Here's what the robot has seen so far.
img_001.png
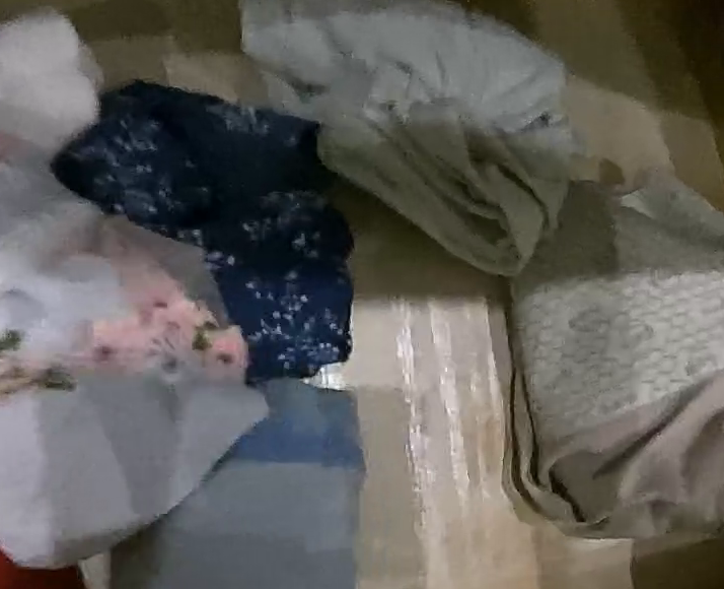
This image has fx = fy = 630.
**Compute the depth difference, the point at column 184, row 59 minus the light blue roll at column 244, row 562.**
2.6 inches

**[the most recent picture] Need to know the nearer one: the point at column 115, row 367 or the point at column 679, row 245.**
the point at column 115, row 367

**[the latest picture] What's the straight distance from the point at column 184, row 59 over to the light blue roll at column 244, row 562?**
6.4 inches

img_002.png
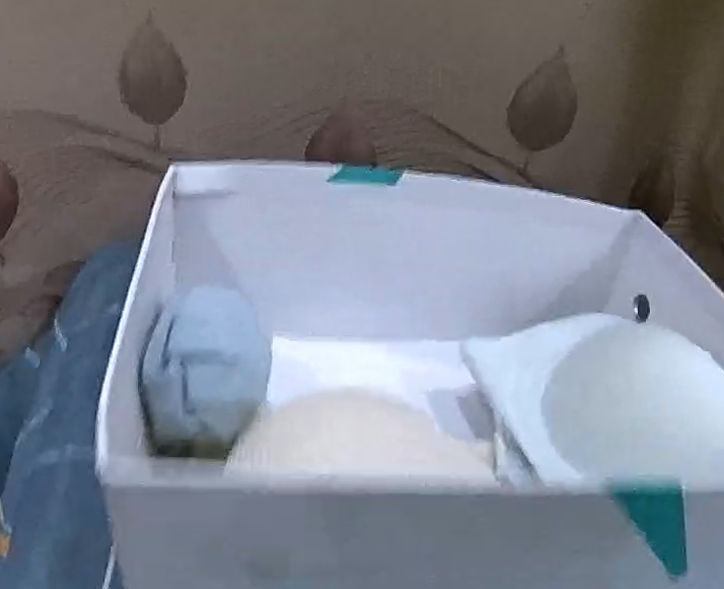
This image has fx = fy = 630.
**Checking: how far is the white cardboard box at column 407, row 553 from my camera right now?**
6.9 inches

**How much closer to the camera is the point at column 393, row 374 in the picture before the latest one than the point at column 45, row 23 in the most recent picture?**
7.7 inches

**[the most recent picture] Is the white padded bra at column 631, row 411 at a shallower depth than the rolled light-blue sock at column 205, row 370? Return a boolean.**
false

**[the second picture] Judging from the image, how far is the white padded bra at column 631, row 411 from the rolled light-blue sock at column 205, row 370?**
7.6 inches

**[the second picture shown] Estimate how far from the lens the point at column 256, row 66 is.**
18.1 inches

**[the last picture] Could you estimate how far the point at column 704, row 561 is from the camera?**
8.2 inches

